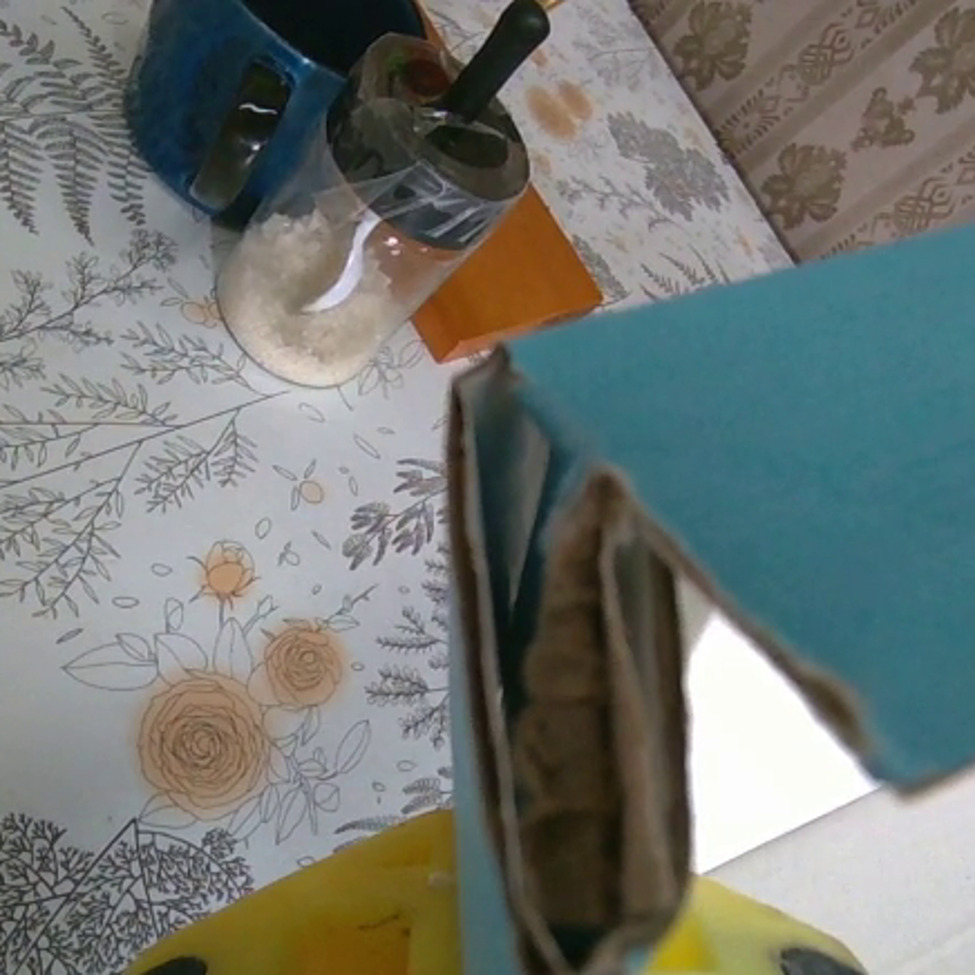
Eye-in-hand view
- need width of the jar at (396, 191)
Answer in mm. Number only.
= 56
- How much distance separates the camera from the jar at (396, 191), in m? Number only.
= 0.252
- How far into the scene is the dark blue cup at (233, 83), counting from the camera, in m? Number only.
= 0.278
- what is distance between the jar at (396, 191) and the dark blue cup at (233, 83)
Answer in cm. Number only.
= 7.7
